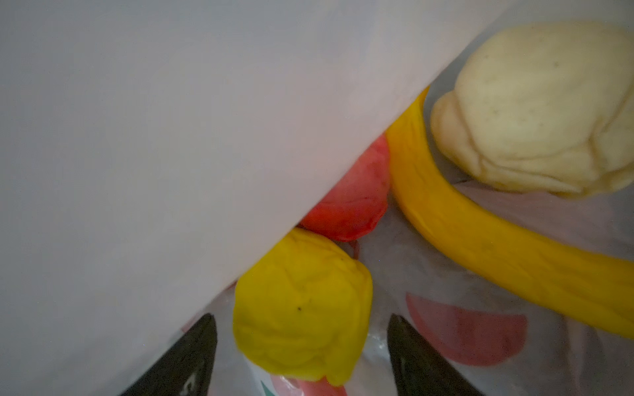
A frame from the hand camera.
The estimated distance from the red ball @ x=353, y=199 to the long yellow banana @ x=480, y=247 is 68 mm.
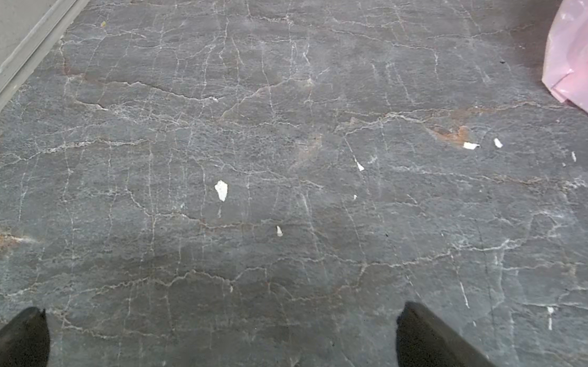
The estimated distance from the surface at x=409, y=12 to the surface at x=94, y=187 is 232 mm.
